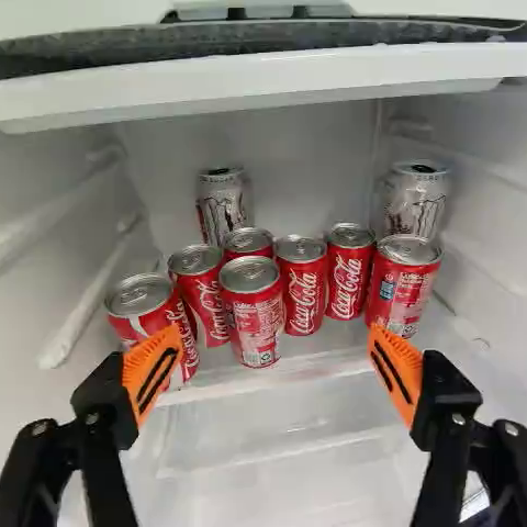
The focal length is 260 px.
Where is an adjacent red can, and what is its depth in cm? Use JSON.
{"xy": [349, 277], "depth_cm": 27.4}
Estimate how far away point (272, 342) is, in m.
0.25
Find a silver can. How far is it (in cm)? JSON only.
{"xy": [222, 212], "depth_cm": 31.4}
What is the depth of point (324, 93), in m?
0.15
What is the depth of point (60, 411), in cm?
19.9
